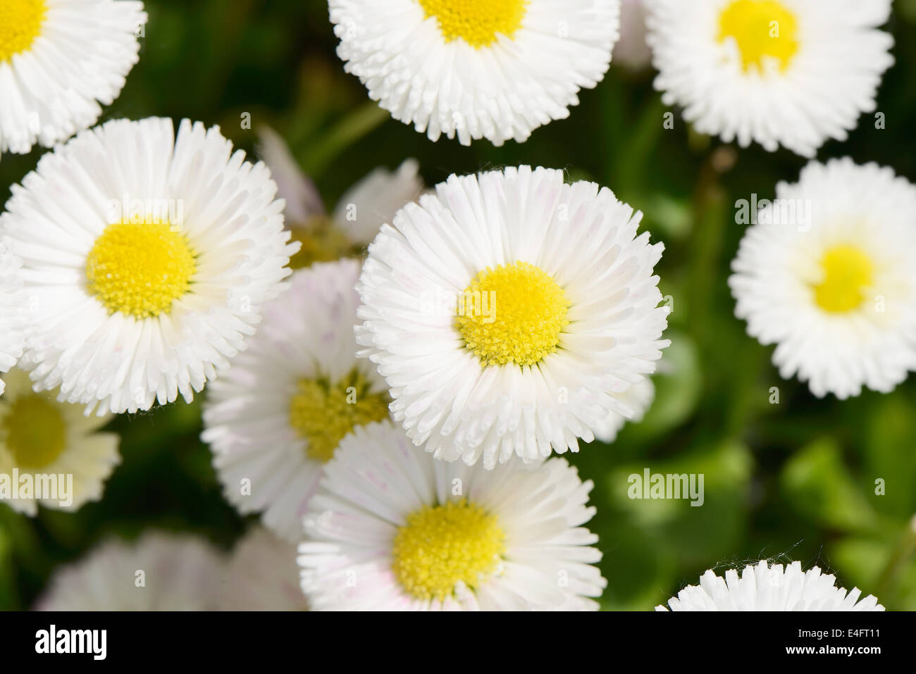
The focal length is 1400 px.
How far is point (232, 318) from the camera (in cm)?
14.2
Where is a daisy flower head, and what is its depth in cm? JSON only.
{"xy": [510, 315], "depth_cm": 14.2}
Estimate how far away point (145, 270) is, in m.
0.148
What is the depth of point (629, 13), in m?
0.180
